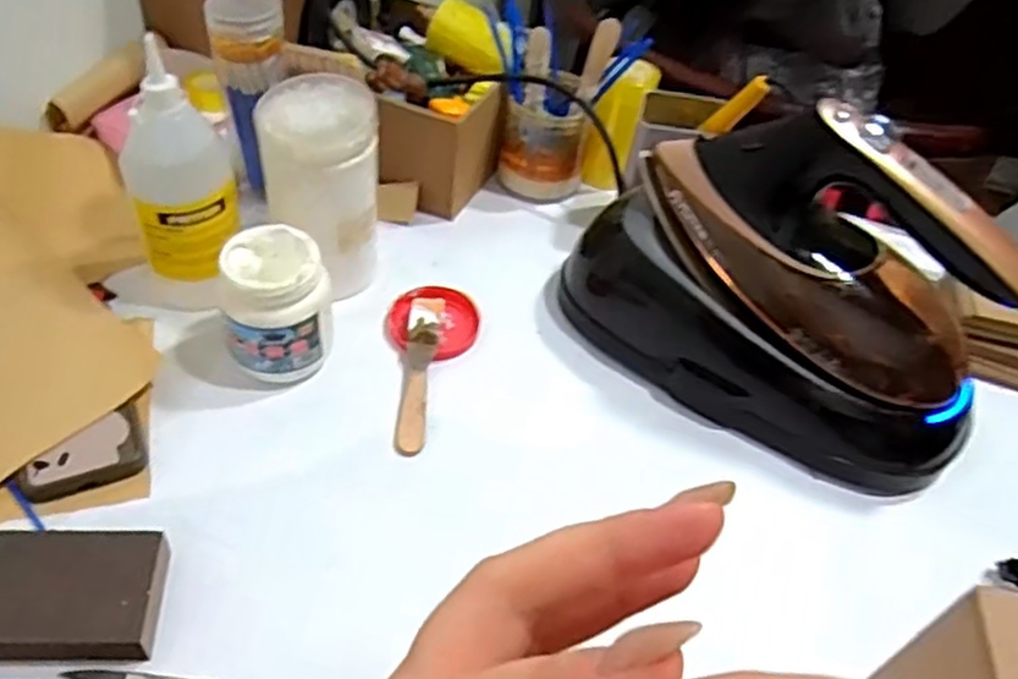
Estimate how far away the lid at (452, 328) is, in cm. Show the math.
Edge pixels: (384, 325), (480, 325)
Real size ≈ 7.6 cm
Size in pixels = 480 - 384 = 96 px
Focal length ≈ 790 px
Distance from the camera = focal length * real size / size in pixels = 790 * 7.6 / 96 = 62.5 cm
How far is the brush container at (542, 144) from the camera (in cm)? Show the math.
Edge pixels: (541, 102), (526, 200)
Real size ≈ 9.1 cm
Size in pixels = sqrt((541 - 526)^2 + (200 - 102)^2) = 99 px
Distance from the camera = focal length * real size / size in pixels = 790 * 9.1 / 99 = 72.6 cm
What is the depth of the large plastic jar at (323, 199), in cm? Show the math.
Edge pixels: (311, 73), (336, 300)
Real size ≈ 17.6 cm
Size in pixels = sqrt((336 - 311)^2 + (300 - 73)^2) = 228 px
Distance from the camera = focal length * real size / size in pixels = 790 * 17.6 / 228 = 61.0 cm
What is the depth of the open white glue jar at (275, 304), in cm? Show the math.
Edge pixels: (274, 224), (274, 384)
Real size ≈ 11.4 cm
Size in pixels = 384 - 224 = 160 px
Distance from the camera = focal length * real size / size in pixels = 790 * 11.4 / 160 = 56.3 cm
